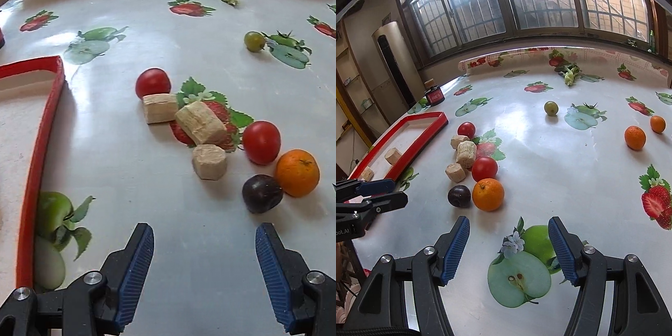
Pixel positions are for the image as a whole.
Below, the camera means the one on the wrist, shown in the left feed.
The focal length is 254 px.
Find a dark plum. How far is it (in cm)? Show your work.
Location: (262, 193)
Edge pixels: (244, 203), (278, 183)
Span in the image = sqrt((278 - 244)^2 + (203 - 183)^2) = 39 px
True span: about 2.7 cm
Depth = focal length * true span / span in the image = 254 * 2.7 / 39 = 17.6 cm
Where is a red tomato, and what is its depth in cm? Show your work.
Location: (261, 143)
Edge pixels: (261, 120), (261, 166)
Span in the image = 166 - 120 = 46 px
True span: about 3.5 cm
Depth = focal length * true span / span in the image = 254 * 3.5 / 46 = 19.3 cm
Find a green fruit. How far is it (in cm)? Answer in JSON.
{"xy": [254, 41], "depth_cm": 28.5}
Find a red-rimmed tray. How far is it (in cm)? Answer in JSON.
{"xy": [49, 112], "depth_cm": 17.9}
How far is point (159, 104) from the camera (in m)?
0.198
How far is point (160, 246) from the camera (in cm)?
15.7
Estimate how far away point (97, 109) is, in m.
0.217
